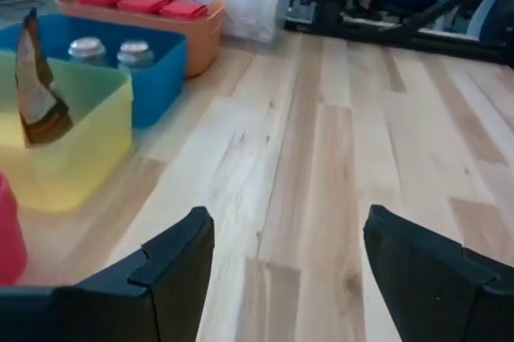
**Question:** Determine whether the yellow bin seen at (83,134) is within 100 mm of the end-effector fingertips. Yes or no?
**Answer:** no

